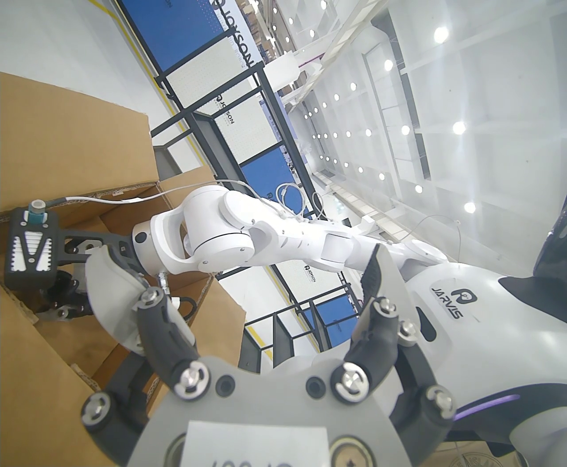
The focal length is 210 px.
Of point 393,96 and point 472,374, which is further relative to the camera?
point 393,96

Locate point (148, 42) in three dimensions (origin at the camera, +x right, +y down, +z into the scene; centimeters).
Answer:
(-146.1, -232.7, 234.9)

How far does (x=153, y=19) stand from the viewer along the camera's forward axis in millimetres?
2245

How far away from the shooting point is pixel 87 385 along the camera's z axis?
17.1 centimetres

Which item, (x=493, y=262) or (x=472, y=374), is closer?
(x=472, y=374)

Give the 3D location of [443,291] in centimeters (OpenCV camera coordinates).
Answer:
(30.0, 9.5, 35.6)

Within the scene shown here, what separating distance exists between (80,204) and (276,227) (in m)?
0.265

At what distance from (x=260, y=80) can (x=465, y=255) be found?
6.322 metres

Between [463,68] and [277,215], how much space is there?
5.430 meters

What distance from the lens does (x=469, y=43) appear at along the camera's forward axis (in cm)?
305.1

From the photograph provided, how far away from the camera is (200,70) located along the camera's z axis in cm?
253.3

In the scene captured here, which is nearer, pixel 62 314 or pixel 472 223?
pixel 62 314

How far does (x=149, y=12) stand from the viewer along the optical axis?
7.246ft

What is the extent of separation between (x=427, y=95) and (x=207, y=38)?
445.2 centimetres

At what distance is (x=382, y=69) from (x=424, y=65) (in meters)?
0.921

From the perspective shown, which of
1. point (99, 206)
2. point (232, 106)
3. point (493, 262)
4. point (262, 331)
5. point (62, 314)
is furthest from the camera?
point (493, 262)

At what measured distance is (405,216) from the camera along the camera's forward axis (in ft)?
19.484

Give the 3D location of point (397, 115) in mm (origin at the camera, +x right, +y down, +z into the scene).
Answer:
(3012, -2909, 4880)

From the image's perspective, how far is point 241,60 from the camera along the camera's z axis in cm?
263.0

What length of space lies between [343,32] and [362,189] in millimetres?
4235

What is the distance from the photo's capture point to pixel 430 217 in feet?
17.570

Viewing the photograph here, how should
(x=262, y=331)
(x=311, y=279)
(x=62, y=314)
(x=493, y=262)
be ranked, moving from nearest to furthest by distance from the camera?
1. (x=62, y=314)
2. (x=262, y=331)
3. (x=311, y=279)
4. (x=493, y=262)

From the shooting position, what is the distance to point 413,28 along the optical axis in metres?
3.688
